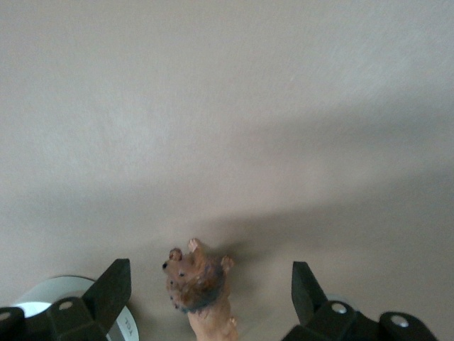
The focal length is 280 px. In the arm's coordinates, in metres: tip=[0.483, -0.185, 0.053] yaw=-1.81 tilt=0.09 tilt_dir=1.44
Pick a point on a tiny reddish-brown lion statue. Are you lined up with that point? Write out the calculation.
Tiny reddish-brown lion statue: pixel (200, 293)
Going straight down, the gripper lands at: (212, 274)
Offset right in the picture ~ -0.006 m
Offset up in the picture ~ -0.008 m
Picture right, in the arm's axes = (cos(yaw), sin(yaw)) = (cos(-1.81), sin(-1.81)) = (-0.237, -0.972)
Picture up, in the arm's axes = (-sin(yaw), cos(yaw)) = (0.972, -0.237)
Move = offset right * picture right + offset up * picture up = -0.006 * (-0.237, -0.972) + (-0.008) * (0.972, -0.237) = (-0.006, 0.008) m
Target = tip + move = (0.483, -0.185) + (-0.006, 0.008) = (0.477, -0.177) m
Distance to move = sqrt((-0.006)**2 + 0.008**2) = 0.010 m
Lined up (within 0.02 m)? 0.010 < 0.02, so yes
